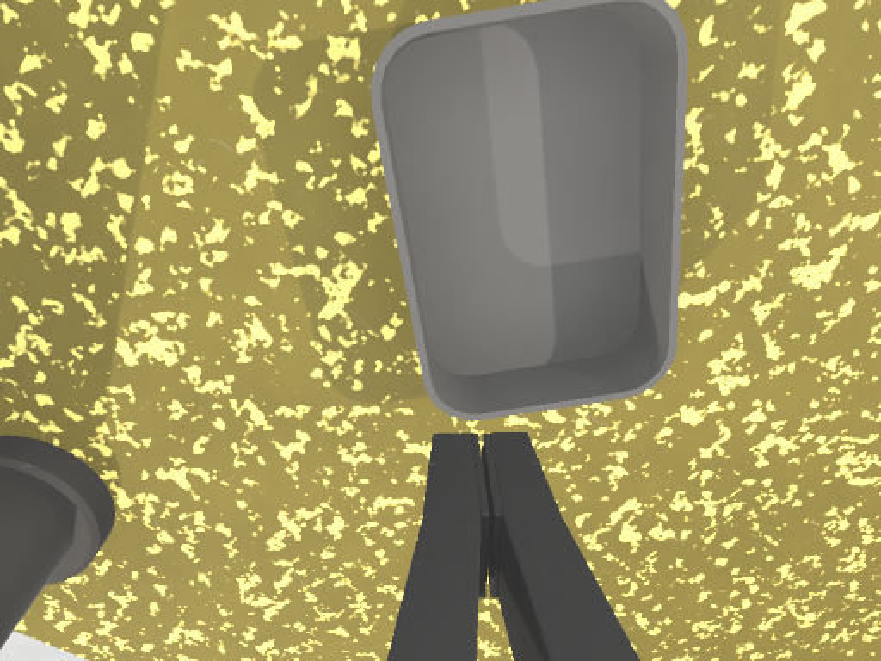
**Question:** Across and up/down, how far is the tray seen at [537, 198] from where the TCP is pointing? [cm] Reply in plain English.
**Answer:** Shift it 4 cm right and 3 cm up.

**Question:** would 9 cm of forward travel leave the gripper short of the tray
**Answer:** Yes.

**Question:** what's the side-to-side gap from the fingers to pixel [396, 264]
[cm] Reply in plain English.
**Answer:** Just about 3 cm left.

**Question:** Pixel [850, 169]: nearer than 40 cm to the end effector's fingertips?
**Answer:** Yes.

